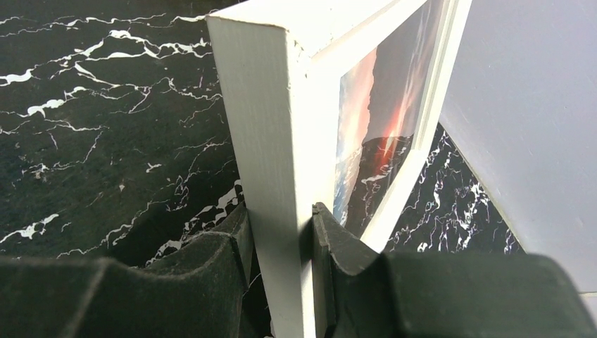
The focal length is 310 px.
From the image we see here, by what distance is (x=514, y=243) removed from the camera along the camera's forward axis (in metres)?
0.67

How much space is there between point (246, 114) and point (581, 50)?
661mm

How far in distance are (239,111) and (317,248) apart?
51 millimetres

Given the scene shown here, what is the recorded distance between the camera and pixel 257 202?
0.12 m

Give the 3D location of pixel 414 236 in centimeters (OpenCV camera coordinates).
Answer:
(18.6, 10.4, 49.2)

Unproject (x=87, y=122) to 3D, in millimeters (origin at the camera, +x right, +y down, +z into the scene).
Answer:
(-202, -48, 288)

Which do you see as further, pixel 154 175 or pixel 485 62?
pixel 485 62

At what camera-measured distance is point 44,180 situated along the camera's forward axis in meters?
0.26

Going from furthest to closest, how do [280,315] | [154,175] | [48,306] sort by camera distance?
[154,175]
[280,315]
[48,306]

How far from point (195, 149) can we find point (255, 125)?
0.26 m

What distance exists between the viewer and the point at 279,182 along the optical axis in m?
0.11

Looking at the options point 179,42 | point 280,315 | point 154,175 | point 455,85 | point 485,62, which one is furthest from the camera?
point 455,85

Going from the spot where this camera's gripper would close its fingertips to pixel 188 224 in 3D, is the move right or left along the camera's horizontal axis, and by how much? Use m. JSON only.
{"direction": "left", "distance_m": 0.104}

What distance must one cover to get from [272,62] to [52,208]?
0.27 meters

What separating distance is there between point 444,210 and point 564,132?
0.27 metres

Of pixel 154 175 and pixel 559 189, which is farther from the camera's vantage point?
pixel 559 189

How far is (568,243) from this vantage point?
646 mm

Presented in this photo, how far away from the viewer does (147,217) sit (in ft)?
0.94

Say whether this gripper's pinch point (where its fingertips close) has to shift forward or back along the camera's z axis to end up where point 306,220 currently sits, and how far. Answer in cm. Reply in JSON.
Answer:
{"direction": "back", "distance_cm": 2.9}

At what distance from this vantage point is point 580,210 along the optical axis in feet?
1.99

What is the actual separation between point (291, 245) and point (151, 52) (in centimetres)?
32.8

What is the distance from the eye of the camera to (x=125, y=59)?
330 mm

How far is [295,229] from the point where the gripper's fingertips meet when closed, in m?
0.03

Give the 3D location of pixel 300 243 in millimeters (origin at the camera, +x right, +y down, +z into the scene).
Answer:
(1, 29, 124)

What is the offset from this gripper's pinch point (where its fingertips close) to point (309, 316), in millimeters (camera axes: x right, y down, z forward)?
(13, 57, 8)

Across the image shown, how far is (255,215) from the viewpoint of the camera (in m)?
0.12

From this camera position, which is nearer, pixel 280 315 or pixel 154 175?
pixel 280 315
